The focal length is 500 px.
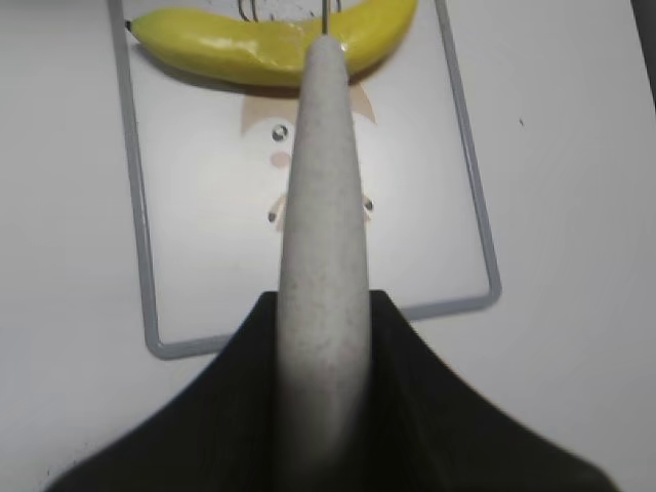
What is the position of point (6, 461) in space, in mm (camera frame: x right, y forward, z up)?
(-183, 285, -133)

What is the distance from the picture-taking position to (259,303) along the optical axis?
109mm

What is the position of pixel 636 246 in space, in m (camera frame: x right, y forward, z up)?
(0.211, 0.350, -0.014)

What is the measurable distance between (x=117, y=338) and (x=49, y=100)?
0.15 metres

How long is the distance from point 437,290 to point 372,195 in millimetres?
74

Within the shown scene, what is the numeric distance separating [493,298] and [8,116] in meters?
0.33

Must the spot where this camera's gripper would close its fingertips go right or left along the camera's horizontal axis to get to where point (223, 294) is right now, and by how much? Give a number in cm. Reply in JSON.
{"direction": "left", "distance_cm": 6.4}

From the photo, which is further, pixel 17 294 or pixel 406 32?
pixel 406 32

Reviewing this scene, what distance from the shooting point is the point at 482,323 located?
32.9 centimetres

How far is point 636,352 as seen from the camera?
339 mm

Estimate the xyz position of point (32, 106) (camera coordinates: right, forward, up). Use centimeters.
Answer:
(-18.4, 31.4, 7.5)

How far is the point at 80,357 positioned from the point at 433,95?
0.906ft

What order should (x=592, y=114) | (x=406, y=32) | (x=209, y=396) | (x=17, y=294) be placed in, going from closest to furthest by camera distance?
1. (x=209, y=396)
2. (x=17, y=294)
3. (x=406, y=32)
4. (x=592, y=114)

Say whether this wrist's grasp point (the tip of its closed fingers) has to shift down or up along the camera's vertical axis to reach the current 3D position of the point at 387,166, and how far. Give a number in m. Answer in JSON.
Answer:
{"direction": "up", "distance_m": 0.065}

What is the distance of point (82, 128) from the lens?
316mm

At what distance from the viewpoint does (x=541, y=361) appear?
0.33m

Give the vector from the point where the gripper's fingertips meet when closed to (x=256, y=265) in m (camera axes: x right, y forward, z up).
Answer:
(-0.044, 0.191, 0.001)

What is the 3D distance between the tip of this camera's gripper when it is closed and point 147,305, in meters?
0.21

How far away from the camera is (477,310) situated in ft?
1.08

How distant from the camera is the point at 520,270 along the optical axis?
337 mm

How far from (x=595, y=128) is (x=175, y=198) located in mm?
291

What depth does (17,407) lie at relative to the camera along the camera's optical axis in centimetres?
29.0

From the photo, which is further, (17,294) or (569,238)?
(569,238)

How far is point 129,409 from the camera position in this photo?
0.30m

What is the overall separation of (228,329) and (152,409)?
0.06m

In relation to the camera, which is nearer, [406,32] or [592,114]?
[406,32]

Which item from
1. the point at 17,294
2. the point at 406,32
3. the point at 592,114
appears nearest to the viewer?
the point at 17,294
